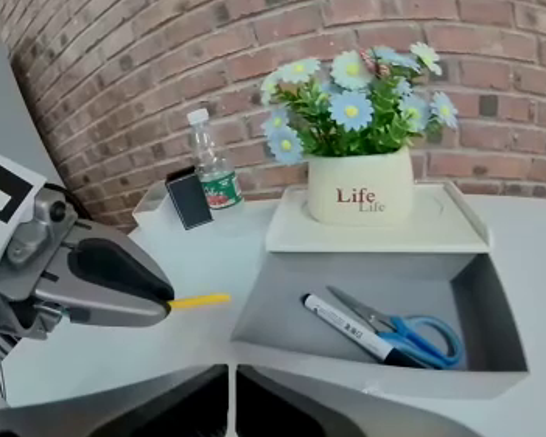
1. Given the white marker near (346,322) and the small black stand near (190,199), return the one closer to the camera. Answer in a sentence.
That would be the white marker.
2. Is the box lid near (375,234) more remote from the camera than the plastic bottle near (203,170)? Yes or no?
No.
3. What is the range offset of the surface at (147,378) behind the surface at (95,286)? Tell me briefly.
Roughly 2.7 inches.
4. At what distance from the camera does the surface at (25,235) appear? Tell me briefly.
Looks like 4.4 inches.
5. How far are the small black stand near (190,199) and the box lid near (375,234) from each other? Tell me briefly.
Just about 14.8 inches.
6. Between the surface at (91,165) and the surface at (173,364), what's closest to the camera? Answer in a sentence.
The surface at (173,364) is the nearer one.
